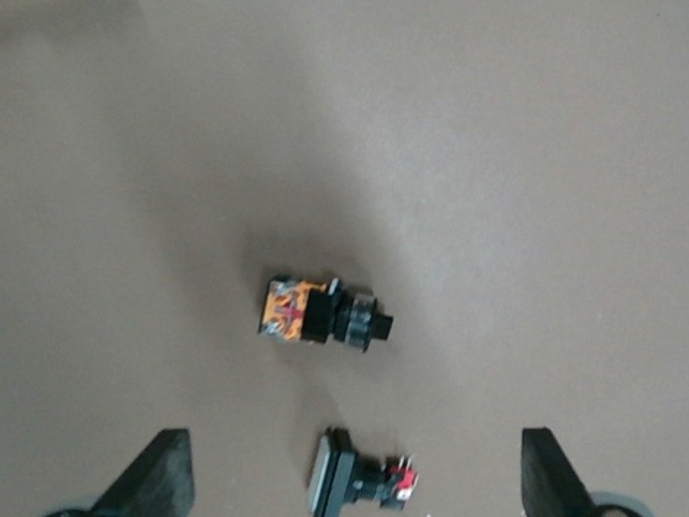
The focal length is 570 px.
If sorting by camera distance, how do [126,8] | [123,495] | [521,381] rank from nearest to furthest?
1. [123,495]
2. [126,8]
3. [521,381]

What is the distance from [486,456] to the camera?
379 millimetres

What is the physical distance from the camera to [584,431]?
377 mm

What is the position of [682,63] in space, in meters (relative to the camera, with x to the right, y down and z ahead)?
(0.219, -0.126, 0.344)

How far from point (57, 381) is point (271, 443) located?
140 mm

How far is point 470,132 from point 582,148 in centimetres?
7.5

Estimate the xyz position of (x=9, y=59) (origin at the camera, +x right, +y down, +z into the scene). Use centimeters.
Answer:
(-19.9, -11.9, 35.0)

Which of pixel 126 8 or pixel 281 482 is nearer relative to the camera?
pixel 126 8

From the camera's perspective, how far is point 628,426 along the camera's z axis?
14.82 inches

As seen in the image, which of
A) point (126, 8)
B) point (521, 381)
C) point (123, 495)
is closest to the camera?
point (123, 495)

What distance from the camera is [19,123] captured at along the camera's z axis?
13.98 inches

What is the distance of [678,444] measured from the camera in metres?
0.38

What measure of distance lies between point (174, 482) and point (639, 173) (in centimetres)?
33.5

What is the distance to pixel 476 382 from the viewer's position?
1.223 feet

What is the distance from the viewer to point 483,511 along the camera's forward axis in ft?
1.26

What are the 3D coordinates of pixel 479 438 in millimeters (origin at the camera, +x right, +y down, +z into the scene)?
(91, 121, 378)

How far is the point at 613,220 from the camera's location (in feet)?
1.17

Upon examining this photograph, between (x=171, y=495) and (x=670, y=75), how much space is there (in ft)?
1.21

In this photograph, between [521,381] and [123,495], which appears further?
[521,381]

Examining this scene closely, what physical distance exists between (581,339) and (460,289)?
0.09 m

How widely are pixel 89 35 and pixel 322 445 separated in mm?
288

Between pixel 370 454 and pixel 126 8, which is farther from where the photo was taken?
pixel 370 454

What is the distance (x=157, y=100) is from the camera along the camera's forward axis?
1.154ft
